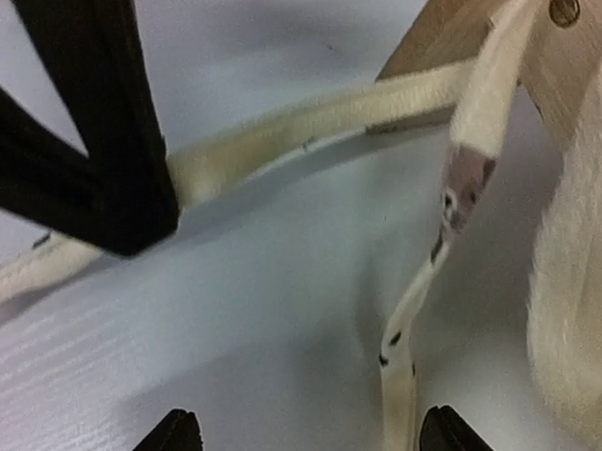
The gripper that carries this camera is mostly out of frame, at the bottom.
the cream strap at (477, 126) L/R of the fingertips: Right.
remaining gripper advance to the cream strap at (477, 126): 15 mm.
